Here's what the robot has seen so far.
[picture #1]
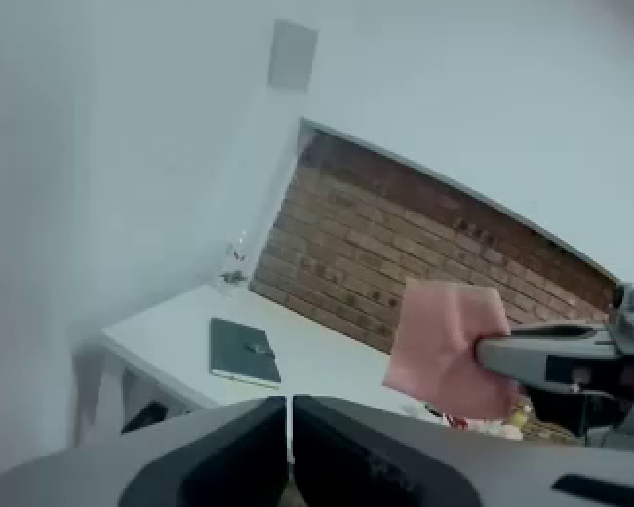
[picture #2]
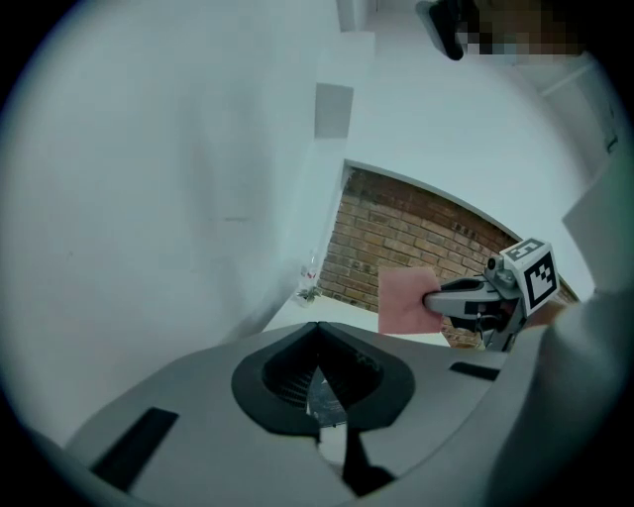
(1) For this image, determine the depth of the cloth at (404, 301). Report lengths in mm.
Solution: approximately 191 mm
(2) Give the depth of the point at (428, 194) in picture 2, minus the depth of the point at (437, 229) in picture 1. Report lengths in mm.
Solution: -462 mm
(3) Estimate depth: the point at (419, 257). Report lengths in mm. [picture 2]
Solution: approximately 778 mm
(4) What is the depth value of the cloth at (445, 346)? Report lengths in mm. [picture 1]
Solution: approximately 221 mm
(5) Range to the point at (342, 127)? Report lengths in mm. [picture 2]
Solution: approximately 520 mm
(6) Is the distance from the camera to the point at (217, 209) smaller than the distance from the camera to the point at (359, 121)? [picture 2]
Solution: yes
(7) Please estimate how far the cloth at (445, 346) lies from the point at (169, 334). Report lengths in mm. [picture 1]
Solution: approximately 517 mm
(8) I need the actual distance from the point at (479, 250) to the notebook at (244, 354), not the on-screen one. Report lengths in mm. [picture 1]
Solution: approximately 1046 mm
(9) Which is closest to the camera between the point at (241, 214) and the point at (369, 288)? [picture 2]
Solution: the point at (241, 214)
